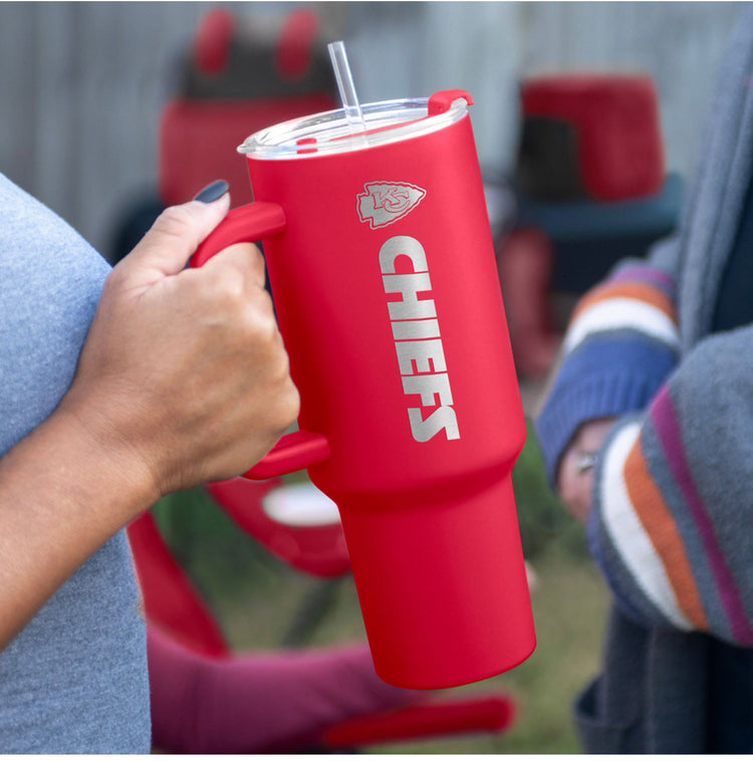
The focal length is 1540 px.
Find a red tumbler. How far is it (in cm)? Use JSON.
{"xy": [398, 375], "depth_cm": 65.3}
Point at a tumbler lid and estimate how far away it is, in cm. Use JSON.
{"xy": [342, 135], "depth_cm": 65.5}
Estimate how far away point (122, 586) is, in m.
0.68
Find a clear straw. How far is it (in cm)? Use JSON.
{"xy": [346, 87], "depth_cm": 68.3}
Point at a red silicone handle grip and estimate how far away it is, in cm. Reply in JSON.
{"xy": [251, 232], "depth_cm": 65.1}
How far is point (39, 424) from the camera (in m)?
0.64
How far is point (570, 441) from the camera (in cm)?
101.5
